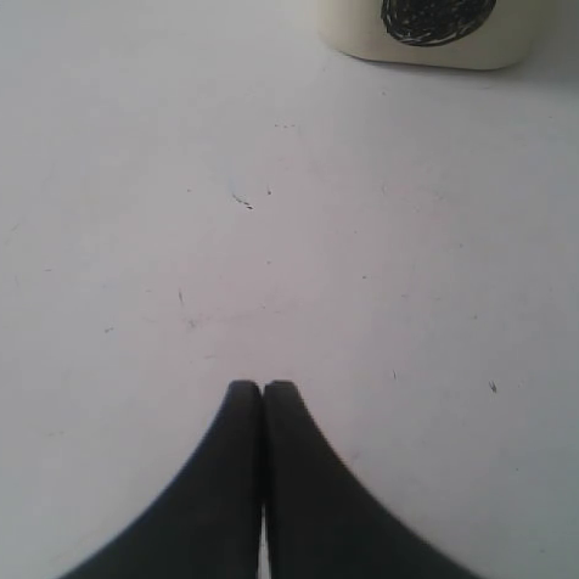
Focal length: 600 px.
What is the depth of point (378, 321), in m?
0.266
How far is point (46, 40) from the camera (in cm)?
40.6
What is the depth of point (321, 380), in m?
0.245
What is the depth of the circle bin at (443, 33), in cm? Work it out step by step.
Actual size ≈ 13.7 cm
Edge pixels: (321, 34), (537, 34)
Size in the image = 537 - 321 = 216 px
Distance = focal length × actual size / size in the image = 600 × 13.7 / 216 = 38.1 cm
